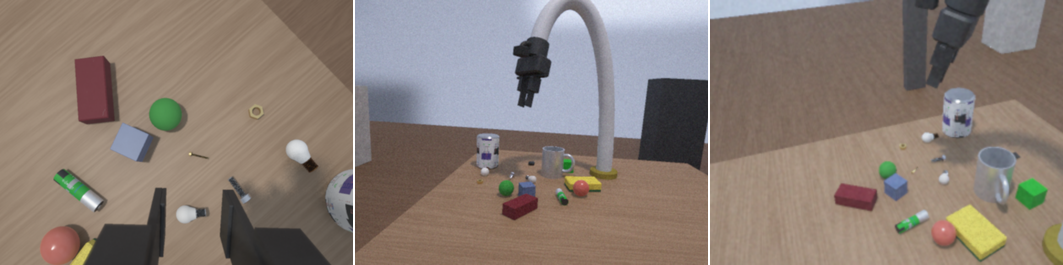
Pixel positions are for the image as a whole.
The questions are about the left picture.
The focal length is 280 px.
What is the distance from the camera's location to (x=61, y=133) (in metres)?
0.369

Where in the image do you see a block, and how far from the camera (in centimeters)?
[132,142], 32.5 centimeters

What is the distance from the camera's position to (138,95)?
0.368 metres

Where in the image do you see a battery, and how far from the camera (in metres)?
(78, 190), 0.340 metres

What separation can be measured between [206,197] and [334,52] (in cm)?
89.0

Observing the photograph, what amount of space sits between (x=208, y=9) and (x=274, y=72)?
12.1cm

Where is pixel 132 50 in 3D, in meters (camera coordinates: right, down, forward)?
(-0.059, -0.109, 0.376)

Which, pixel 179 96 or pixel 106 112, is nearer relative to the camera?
pixel 106 112

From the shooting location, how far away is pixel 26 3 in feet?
1.303

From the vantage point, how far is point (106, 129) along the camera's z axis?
365 millimetres

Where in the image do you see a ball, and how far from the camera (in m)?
(165, 114), 0.321 m

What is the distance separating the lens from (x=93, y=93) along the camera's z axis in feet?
1.128

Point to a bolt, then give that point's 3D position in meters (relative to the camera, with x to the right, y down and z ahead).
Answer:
(239,191), at (0.075, 0.070, 0.331)

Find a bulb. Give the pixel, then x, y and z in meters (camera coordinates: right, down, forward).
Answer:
(189,213), at (0.015, 0.095, 0.325)

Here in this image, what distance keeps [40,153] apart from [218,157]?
0.230m

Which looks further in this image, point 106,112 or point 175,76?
point 175,76

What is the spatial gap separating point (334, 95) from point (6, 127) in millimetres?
425

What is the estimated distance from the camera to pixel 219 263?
333mm

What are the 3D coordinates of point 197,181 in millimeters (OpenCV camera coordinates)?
(27, 60, 348)

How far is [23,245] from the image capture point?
0.355m

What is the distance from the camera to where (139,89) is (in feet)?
1.210

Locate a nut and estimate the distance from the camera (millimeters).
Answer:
(259,109), 347 millimeters
